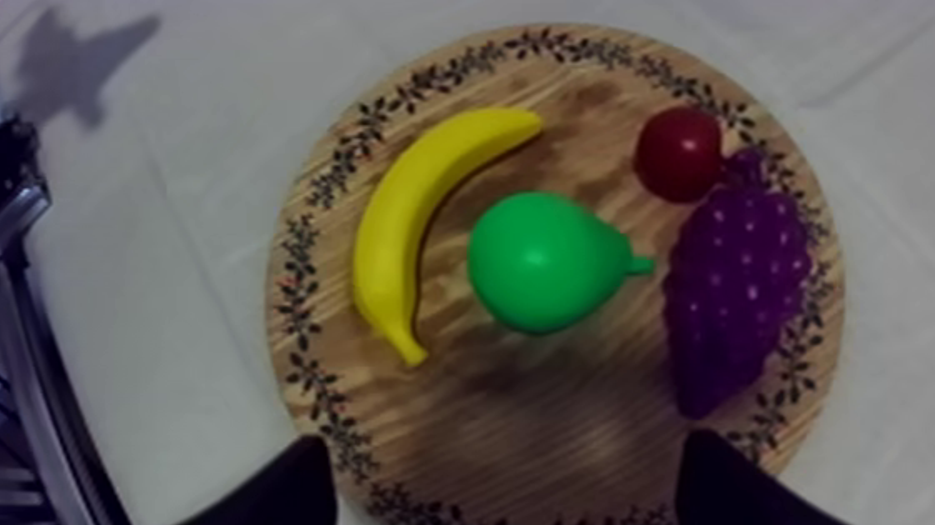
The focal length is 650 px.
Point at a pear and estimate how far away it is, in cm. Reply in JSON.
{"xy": [545, 260], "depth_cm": 27.7}
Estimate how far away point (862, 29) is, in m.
0.37
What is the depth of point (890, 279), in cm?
32.1
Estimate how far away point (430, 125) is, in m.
0.35
